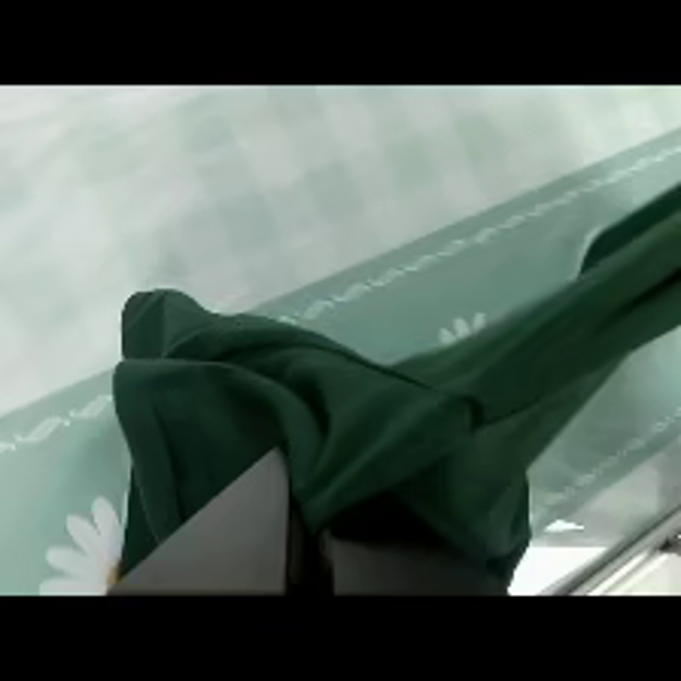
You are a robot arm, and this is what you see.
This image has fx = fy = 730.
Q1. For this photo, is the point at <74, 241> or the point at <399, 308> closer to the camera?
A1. The nearer one is the point at <74, 241>.

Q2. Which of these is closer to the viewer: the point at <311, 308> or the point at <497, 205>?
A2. The point at <311, 308> is nearer the lens.

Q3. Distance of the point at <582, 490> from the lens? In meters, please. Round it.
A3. About 0.62 metres.

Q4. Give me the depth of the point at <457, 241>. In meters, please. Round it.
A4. 0.60 metres or so.

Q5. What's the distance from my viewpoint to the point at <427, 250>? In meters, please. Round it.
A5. 0.59 metres, roughly.

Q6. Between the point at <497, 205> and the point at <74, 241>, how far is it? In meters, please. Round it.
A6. Estimated: 0.35 metres.

